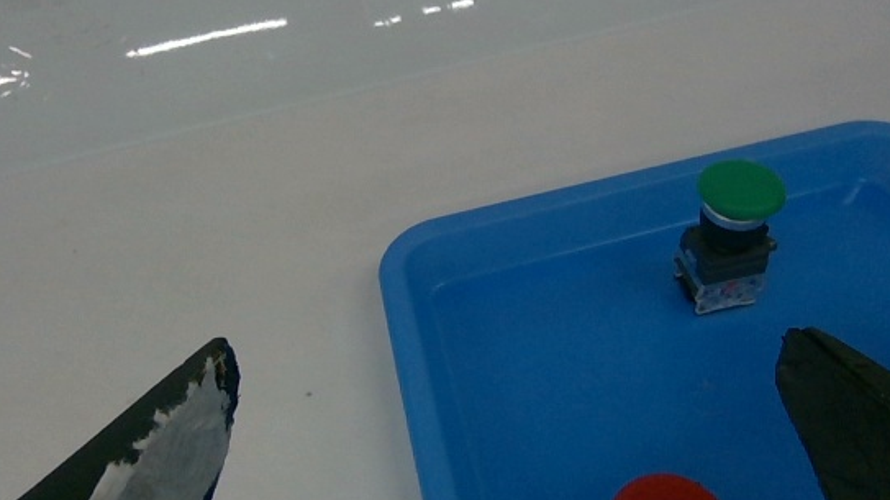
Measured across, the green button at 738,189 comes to 1.5 in.
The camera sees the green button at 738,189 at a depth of 11.6 in.
